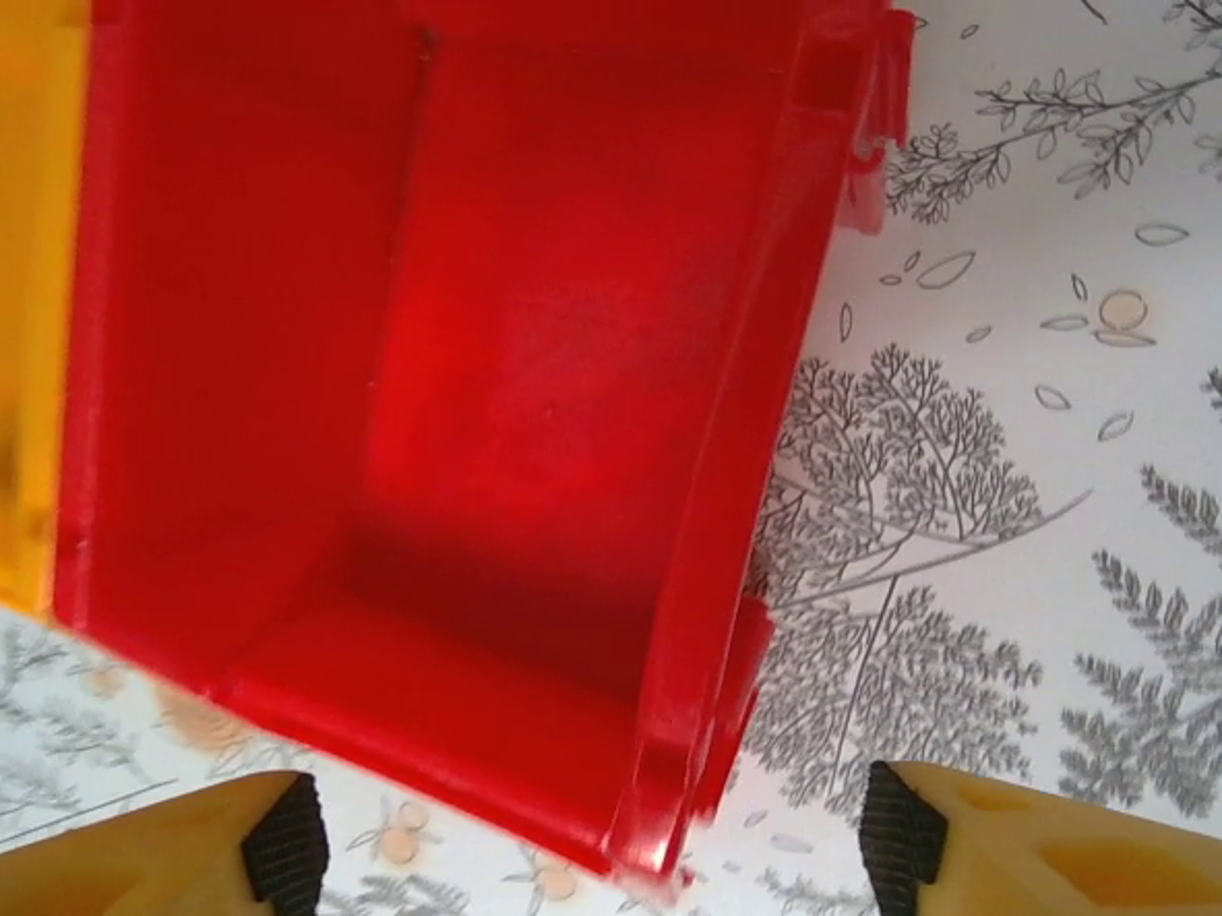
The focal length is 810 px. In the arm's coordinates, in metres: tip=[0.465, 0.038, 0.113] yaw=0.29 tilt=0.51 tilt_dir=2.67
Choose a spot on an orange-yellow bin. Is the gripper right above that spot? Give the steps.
Orange-yellow bin: at (1, 63)
Where the gripper would land: (645, 738)
Gap right in the picture ~ -0.196 m
Gap up in the picture ~ 0.143 m
Picture right, in the arm's axes = (cos(yaw), sin(yaw)) = (cos(0.29), sin(0.29)) = (0.958, 0.286)
Picture up, in the arm's axes = (-sin(yaw), cos(yaw)) = (-0.286, 0.958)
Move = gap right * picture right + gap up * picture up = -0.196 * (0.958, 0.286) + 0.143 * (-0.286, 0.958) = (-0.229, 0.081) m
New position = tip + move = (0.465, 0.038) + (-0.229, 0.081) = (0.236, 0.119) m
Length of the move = sqrt((-0.229)**2 + 0.081**2) = 0.243 m
Lined up (within 0.02 m)? 0.243 >= 0.02, so no
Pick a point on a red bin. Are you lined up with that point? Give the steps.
Red bin: at (445, 278)
Where the gripper would land: (645, 738)
Gap right in the picture ~ -0.071 m
Gap up in the picture ~ 0.079 m
Picture right, in the arm's axes = (cos(yaw), sin(yaw)) = (cos(0.29), sin(0.29)) = (0.958, 0.286)
Picture up, in the arm's axes = (-sin(yaw), cos(yaw)) = (-0.286, 0.958)
Move = gap right * picture right + gap up * picture up = -0.071 * (0.958, 0.286) + 0.079 * (-0.286, 0.958) = (-0.091, 0.055) m
New position = tip + move = (0.465, 0.038) + (-0.091, 0.055) = (0.374, 0.093) m
Length of the move = sqrt((-0.091)**2 + 0.055**2) = 0.106 m
Lined up (within 0.02 m)? 0.106 >= 0.02, so no
